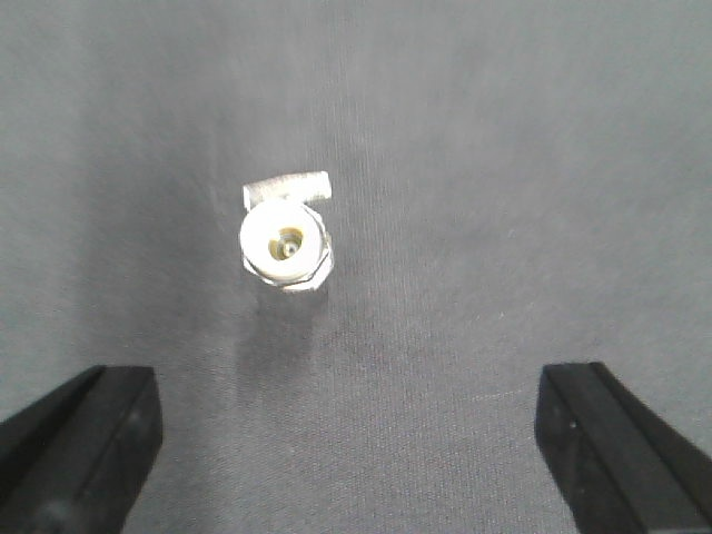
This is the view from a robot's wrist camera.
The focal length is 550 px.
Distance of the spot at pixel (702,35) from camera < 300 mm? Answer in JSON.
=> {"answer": false}
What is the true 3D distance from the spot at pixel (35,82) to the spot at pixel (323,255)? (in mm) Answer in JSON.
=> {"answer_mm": 239}
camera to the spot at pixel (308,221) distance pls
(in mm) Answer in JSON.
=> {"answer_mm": 244}
